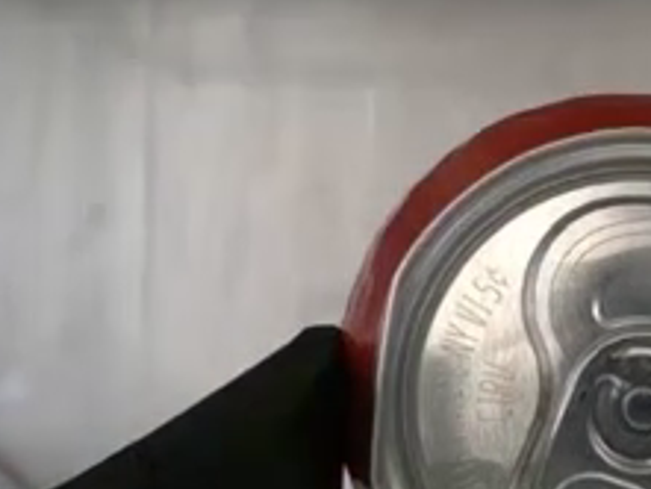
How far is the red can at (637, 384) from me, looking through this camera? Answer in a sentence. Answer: The red can at (637, 384) has a depth from the camera of 87 mm.
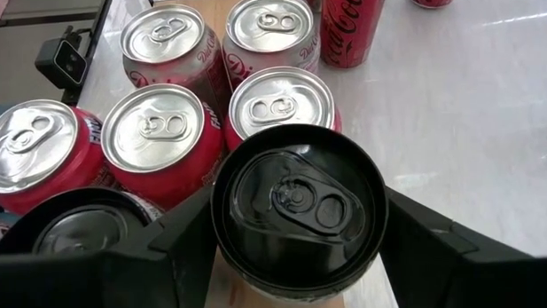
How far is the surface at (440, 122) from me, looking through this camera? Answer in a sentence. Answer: The surface at (440, 122) has a depth from the camera of 327 mm.
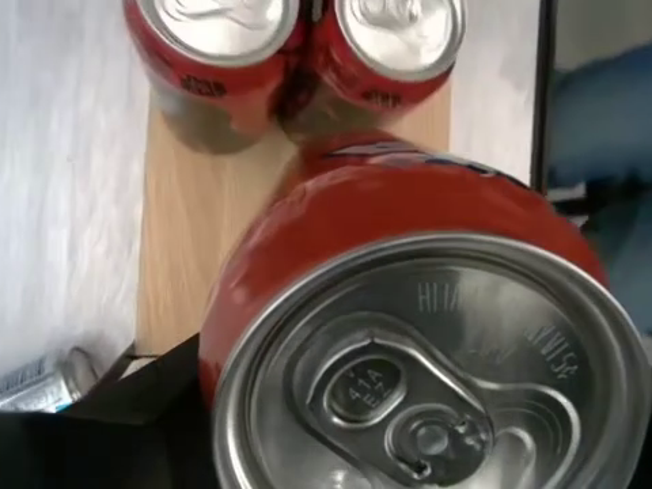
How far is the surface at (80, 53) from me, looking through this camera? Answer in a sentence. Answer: The surface at (80, 53) has a depth from the camera of 290 mm.
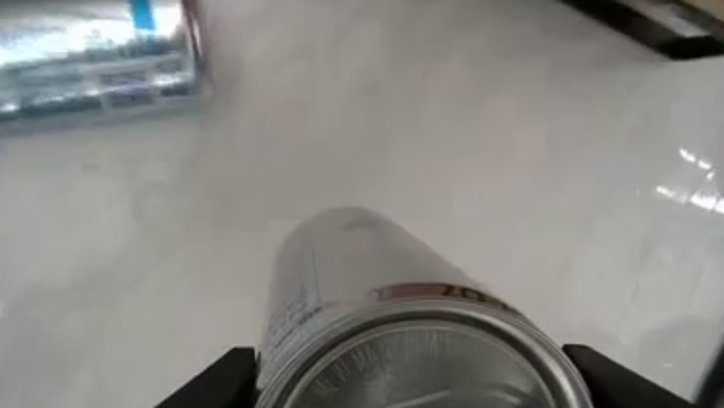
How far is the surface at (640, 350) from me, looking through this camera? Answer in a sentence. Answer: The surface at (640, 350) has a depth from the camera of 319 mm.
